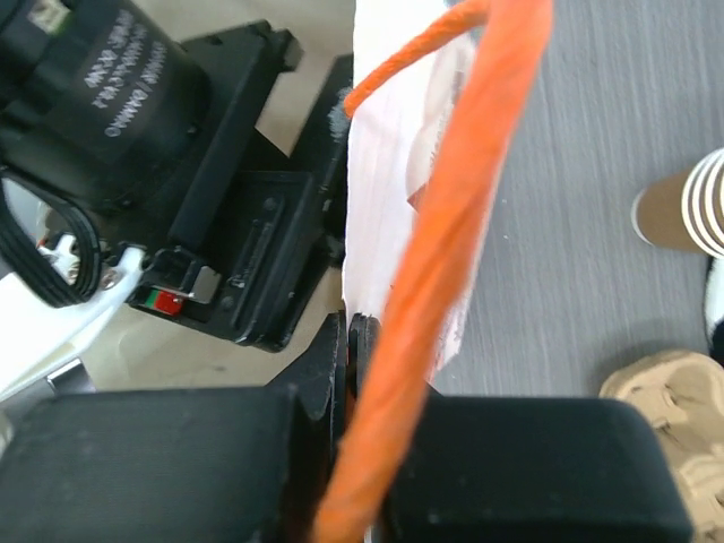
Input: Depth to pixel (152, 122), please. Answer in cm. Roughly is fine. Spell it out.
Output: Eleven centimetres.
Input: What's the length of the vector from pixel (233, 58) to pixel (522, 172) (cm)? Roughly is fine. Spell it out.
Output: Thirty-five centimetres.
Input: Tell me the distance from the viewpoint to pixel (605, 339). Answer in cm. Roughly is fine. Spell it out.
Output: Forty-three centimetres.
